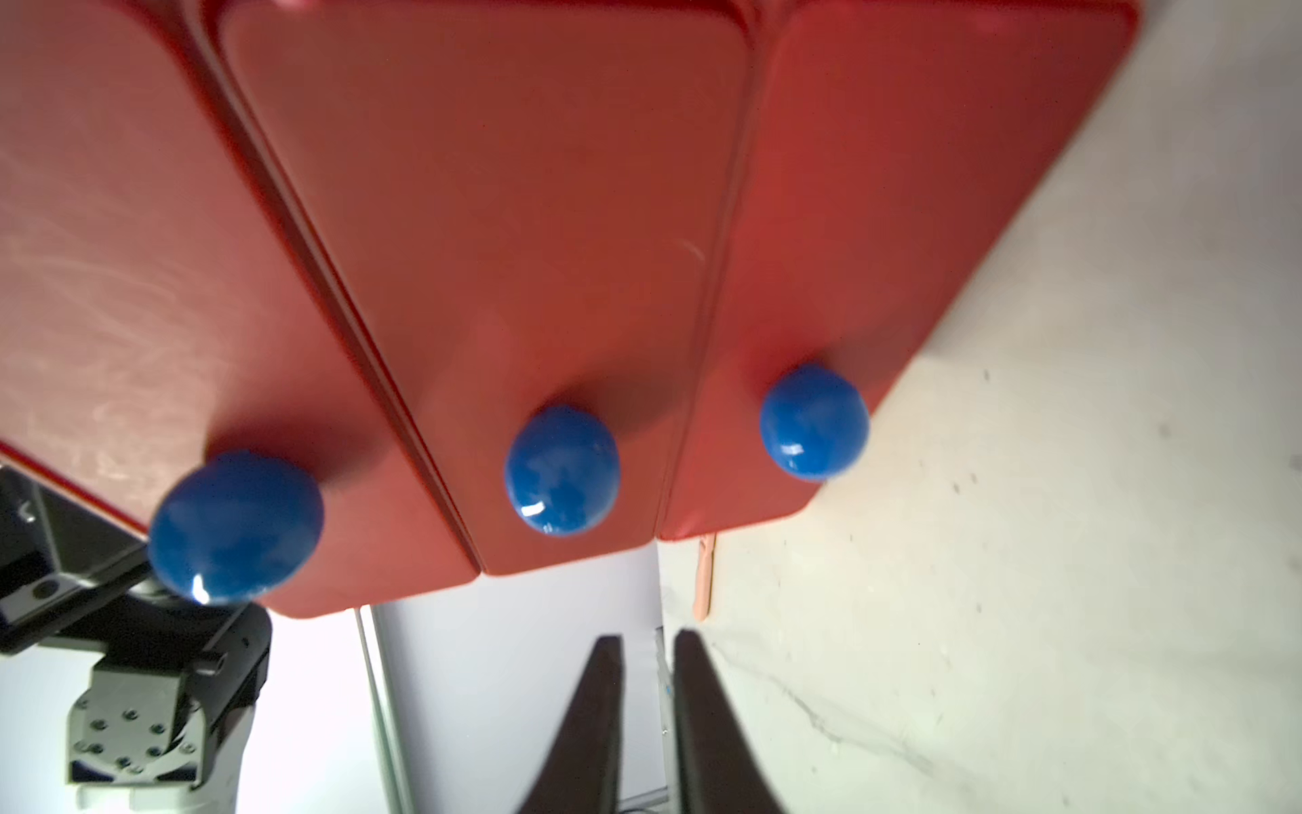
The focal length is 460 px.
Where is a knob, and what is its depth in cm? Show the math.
Position in the image: (563, 468)
Edge pixels: (512, 445), (615, 499)
Span in pixels = sqrt((615 - 512)^2 + (499 - 445)^2) = 116 px
True span ≈ 2.9 cm
Distance = focal length * true span / span in pixels = 460 * 2.9 / 116 = 11.5 cm
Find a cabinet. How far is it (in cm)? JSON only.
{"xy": [492, 211], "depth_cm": 7.7}
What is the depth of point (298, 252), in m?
0.076
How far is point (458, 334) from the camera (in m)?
0.096
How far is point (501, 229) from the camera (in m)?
0.080
